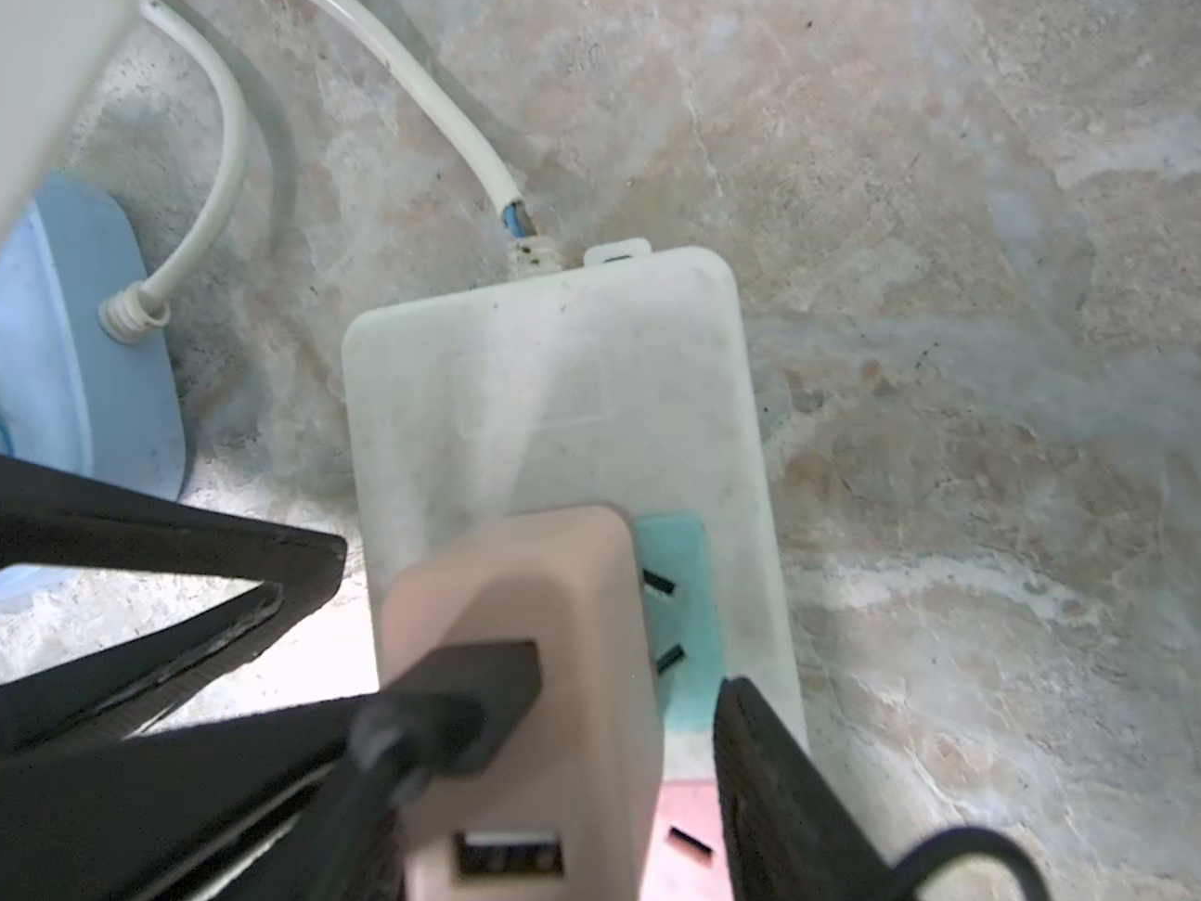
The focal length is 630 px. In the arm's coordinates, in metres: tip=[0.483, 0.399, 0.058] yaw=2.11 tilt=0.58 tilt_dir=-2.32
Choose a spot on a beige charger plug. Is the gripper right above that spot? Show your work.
Beige charger plug: pixel (524, 841)
Going straight down, the gripper lands at: (558, 717)
Offset right in the picture ≈ 0.001 m
Offset up in the picture ≈ -0.001 m
Picture right, in the arm's axes = (cos(yaw), sin(yaw)) = (cos(2.11), sin(2.11)) = (-0.513, 0.858)
Picture up, in the arm's axes = (-sin(yaw), cos(yaw)) = (-0.858, -0.513)
Move = offset right × picture right + offset up × picture up = 0.001 × (-0.513, 0.858) + (-0.001) × (-0.858, -0.513) = (0.000, 0.001) m
Goal = tip + move = (0.483, 0.399) + (0.000, 0.001) = (0.483, 0.400) m
Distance to move = √(0.000² + 0.001²) = 0.001 m
Lined up (within 0.02 m)? 0.001 < 0.02, so yes
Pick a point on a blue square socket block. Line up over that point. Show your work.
Blue square socket block: pixel (666, 535)
Going straight down, the gripper lands at: (558, 717)
Offset right in the picture ≈ 0.017 m
Offset up in the picture ≈ 0.024 m
Picture right, in the arm's axes = (cos(yaw), sin(yaw)) = (cos(2.11), sin(2.11)) = (-0.513, 0.858)
Picture up, in the arm's axes = (-sin(yaw), cos(yaw)) = (-0.858, -0.513)
Move = offset right × picture right + offset up × picture up = 0.017 × (-0.513, 0.858) + 0.024 × (-0.858, -0.513) = (-0.029, 0.002) m
Goal = tip + move = (0.483, 0.399) + (-0.029, 0.002) = (0.454, 0.401) m
Distance to move = √((-0.029)² + 0.002²) = 0.029 m
Lined up already (within 0.02 m)? 0.029 ≥ 0.02, so no
